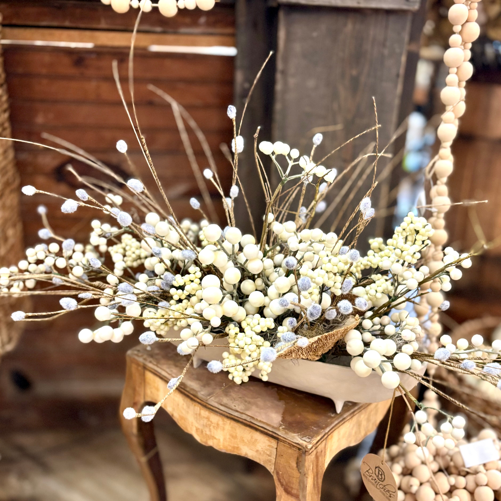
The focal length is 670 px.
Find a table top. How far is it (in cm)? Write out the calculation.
Pixel: (253, 399)
Edge pixels: (127, 354), (376, 425)
Size in the image = sqrt((376 - 127)^2 + (425 - 354)^2) = 259 px
Physical size: about 37.9 cm
Distance from the camera = focal length * physical size / size in the image = 670 * 37.9 / 259 = 98.0 cm
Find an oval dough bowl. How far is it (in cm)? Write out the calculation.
Pixel: (320, 378)
Edge pixels: (174, 341), (415, 386)
Size in the image = sqrt((415 - 174)^2 + (386 - 341)^2) = 245 px
Physical size: about 34.2 cm
Distance from the camera = focal length * physical size / size in the image = 670 * 34.2 / 245 = 93.5 cm
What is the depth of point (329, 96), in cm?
127.0
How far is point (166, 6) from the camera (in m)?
1.055
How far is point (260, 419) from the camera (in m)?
0.942
